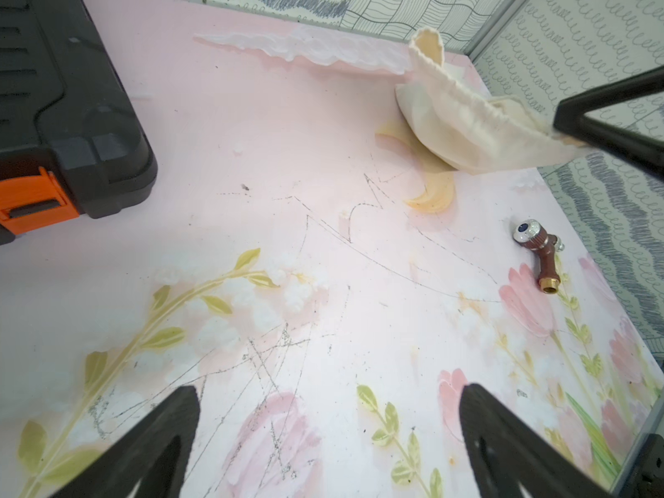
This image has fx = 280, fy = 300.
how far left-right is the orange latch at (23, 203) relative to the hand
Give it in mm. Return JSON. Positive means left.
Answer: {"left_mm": 186}
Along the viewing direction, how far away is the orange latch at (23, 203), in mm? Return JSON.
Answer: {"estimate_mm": 170}
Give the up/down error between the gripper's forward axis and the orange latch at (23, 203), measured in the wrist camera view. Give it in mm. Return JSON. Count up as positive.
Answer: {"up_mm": 31}
